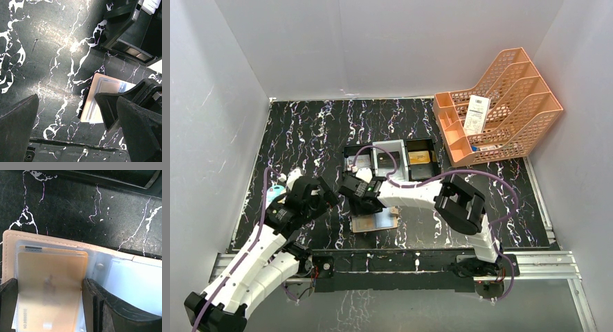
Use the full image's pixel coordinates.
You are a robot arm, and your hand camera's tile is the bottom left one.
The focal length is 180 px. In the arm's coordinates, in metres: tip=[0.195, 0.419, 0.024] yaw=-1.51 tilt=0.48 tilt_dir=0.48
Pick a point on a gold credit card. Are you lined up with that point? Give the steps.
Gold credit card: pixel (50, 280)
Where the gripper would land: (50, 281)
Error right in the picture ≈ 0.001 m
Error up in the picture ≈ 0.003 m
Picture right, in the arm's axes = (cos(yaw), sin(yaw)) = (cos(-1.51), sin(-1.51)) = (0.061, -0.998)
Picture up, in the arm's axes = (-sin(yaw), cos(yaw)) = (0.998, 0.061)
Move = error right × picture right + error up × picture up = 0.001 × (0.061, -0.998) + 0.003 × (0.998, 0.061) = (0.003, -0.001) m
New position = tip + move = (0.195, 0.419) + (0.003, -0.001) = (0.198, 0.418) m
Distance to move = √(0.003² + (-0.001)²) = 0.003 m
Lined up (within 0.02 m)? 0.003 < 0.02, so yes
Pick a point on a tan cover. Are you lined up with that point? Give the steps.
Tan cover: pixel (8, 253)
Where the gripper would land: (50, 281)
Error right in the picture ≈ -0.035 m
Error up in the picture ≈ 0.022 m
Picture right, in the arm's axes = (cos(yaw), sin(yaw)) = (cos(-1.51), sin(-1.51)) = (0.061, -0.998)
Picture up, in the arm's axes = (-sin(yaw), cos(yaw)) = (0.998, 0.061)
Move = error right × picture right + error up × picture up = -0.035 × (0.061, -0.998) + 0.022 × (0.998, 0.061) = (0.020, 0.036) m
New position = tip + move = (0.195, 0.419) + (0.020, 0.036) = (0.215, 0.455) m
Distance to move = √(0.020² + 0.036²) = 0.041 m
Lined up (within 0.02 m)? 0.041 ≥ 0.02, so no
